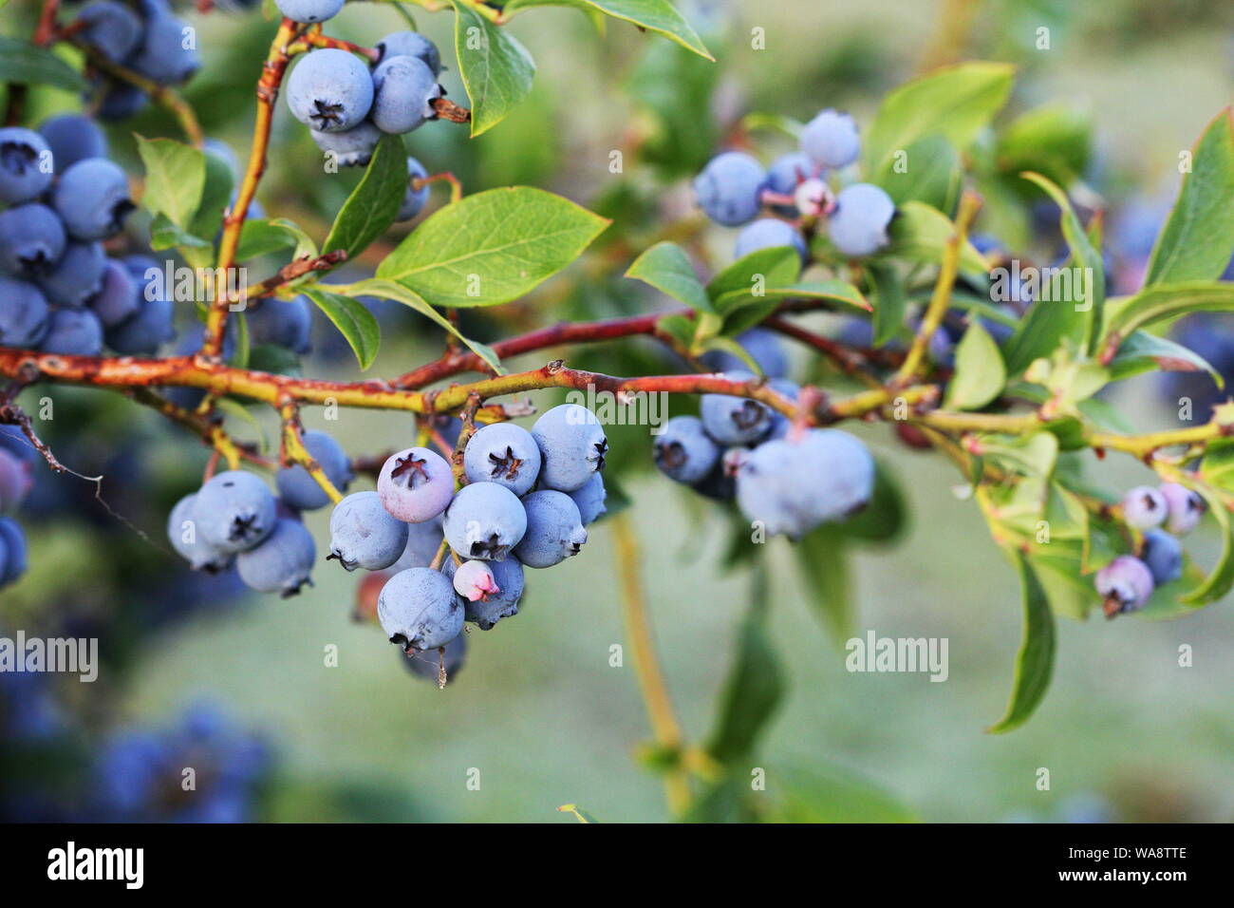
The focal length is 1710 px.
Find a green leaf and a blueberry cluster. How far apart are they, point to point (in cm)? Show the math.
Green leaf: at (493, 246), depth ≈ 32.3 cm
Blueberry cluster: at (474, 525), depth ≈ 27.6 cm
Difference in the image plane ≈ 5.1 cm
Depth difference = 32.3 - 27.6 = 4.7 cm
Straight-line distance = √(difference in the image plane² + depth difference²) = √(5.1² + 4.7²) = 6.9 cm
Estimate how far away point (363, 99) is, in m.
0.315
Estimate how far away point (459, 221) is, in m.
0.325
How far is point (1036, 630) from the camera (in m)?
0.346
